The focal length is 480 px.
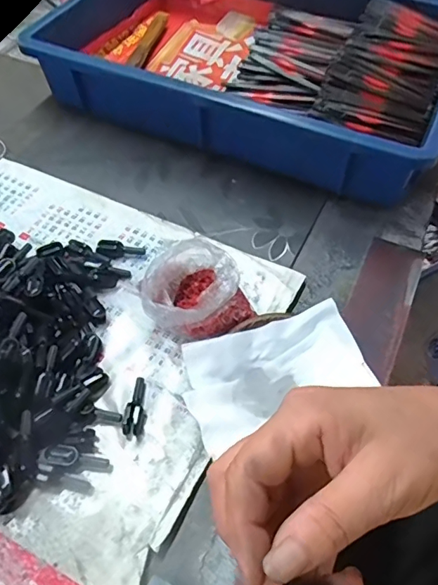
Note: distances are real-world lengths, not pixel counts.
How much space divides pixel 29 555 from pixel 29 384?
106 millimetres

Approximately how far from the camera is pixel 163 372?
362mm

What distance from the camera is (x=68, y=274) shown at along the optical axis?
15.64 inches

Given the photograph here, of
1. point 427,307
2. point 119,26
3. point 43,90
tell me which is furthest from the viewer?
point 427,307

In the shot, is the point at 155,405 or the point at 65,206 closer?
the point at 155,405

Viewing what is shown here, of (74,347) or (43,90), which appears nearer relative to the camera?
(74,347)

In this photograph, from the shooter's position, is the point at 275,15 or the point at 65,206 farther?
the point at 275,15

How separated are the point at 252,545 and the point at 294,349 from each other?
0.186m

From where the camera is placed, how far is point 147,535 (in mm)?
295

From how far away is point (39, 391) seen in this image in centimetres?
33.1

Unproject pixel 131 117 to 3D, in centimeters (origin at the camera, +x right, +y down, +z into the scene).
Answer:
(-9.4, -18.8, 51.8)

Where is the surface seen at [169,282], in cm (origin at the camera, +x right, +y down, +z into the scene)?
(-4.0, -0.8, 38.6)

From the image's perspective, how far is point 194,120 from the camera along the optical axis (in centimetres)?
47.2

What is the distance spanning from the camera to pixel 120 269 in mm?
415

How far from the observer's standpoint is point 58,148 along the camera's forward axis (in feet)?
1.733

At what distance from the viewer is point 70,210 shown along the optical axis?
1.511ft

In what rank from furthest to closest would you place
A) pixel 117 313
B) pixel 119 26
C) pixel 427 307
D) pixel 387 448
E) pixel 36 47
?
pixel 427 307 → pixel 119 26 → pixel 36 47 → pixel 117 313 → pixel 387 448

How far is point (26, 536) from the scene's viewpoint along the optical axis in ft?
0.978

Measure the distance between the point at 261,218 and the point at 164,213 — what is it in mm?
93

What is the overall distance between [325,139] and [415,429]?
0.285 m

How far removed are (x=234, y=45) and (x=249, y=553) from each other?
2.026ft

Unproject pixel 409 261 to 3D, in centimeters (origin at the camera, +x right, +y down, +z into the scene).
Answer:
(16.9, -2.7, 42.2)

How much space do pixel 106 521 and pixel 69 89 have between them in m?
0.434
